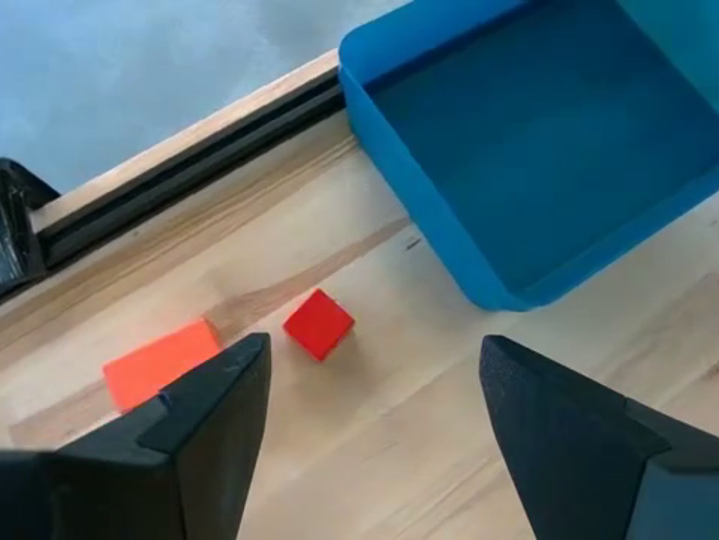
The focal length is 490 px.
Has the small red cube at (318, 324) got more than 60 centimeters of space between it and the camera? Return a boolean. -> False
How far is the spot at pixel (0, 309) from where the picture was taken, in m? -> Maybe 0.284 meters.
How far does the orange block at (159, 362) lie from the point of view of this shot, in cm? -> Approximately 25.3 centimeters.
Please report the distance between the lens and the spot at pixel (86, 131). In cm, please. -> About 122.3 centimeters.
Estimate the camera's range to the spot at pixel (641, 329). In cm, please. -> It's roughly 31.0 centimeters from the lens.
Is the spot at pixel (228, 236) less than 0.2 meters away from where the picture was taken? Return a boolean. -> False
